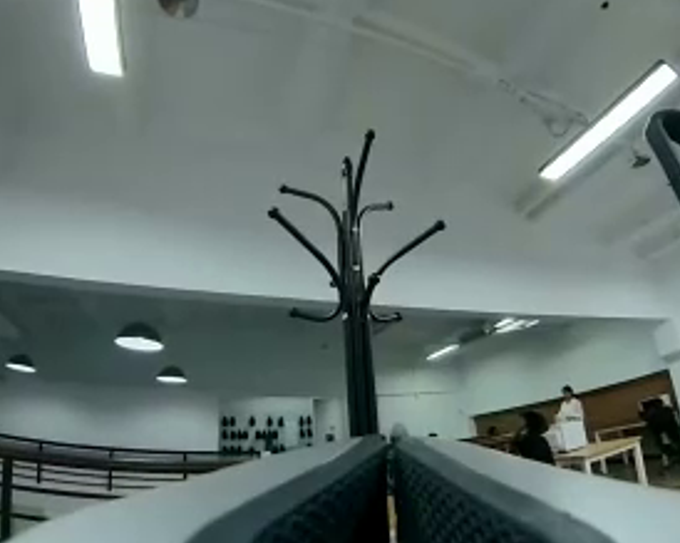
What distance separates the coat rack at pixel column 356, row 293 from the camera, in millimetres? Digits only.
777
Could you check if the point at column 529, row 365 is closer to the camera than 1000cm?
yes
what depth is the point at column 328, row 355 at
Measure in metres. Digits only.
6.043
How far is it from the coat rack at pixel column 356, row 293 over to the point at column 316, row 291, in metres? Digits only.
2.392
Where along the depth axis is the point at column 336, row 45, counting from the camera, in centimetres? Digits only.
259.6
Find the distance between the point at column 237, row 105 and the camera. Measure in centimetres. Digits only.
306.6
